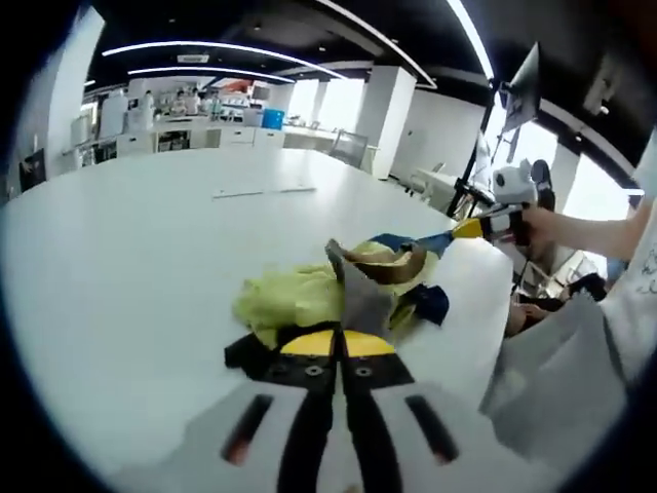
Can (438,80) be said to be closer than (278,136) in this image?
No

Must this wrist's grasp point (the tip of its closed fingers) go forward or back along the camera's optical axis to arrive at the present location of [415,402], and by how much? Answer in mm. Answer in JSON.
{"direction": "back", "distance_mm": 70}

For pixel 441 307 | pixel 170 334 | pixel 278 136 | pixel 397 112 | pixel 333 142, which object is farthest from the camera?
pixel 397 112

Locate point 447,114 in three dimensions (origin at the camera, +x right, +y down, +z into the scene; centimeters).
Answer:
(254.3, -292.5, 388.2)

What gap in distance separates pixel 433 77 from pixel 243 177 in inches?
198.99

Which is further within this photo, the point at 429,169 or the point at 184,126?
the point at 429,169

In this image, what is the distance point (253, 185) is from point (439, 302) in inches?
19.58

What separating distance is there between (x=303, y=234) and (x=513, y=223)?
368 mm

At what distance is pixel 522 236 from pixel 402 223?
1.068 ft

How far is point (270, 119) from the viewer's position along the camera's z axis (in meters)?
2.273

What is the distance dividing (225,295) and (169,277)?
0.085 metres

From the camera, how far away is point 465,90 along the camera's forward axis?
331.9 cm

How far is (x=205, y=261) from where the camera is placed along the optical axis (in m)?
0.258

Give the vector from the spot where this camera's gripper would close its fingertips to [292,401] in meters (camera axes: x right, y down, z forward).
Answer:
(-0.012, 0.003, -0.068)

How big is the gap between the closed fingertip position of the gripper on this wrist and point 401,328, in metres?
0.164

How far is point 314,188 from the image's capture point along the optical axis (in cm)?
60.3

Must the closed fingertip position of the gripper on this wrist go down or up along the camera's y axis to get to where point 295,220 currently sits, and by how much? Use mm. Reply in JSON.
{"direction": "up", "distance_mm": 92}

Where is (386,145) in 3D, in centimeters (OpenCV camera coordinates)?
(107.0, -207.0, 425.5)

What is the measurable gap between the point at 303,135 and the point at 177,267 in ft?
9.744

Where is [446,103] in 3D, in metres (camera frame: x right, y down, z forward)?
(2.542, -3.214, 3.797)

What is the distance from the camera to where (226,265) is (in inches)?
10.47

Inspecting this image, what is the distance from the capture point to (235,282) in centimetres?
24.5

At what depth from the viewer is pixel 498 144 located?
53.50 inches

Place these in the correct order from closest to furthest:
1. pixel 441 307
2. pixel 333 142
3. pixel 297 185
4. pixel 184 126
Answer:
pixel 441 307 → pixel 297 185 → pixel 184 126 → pixel 333 142

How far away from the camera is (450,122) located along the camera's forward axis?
3.903 meters

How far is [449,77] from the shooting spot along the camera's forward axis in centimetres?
307.9

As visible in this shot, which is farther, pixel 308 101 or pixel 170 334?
pixel 308 101
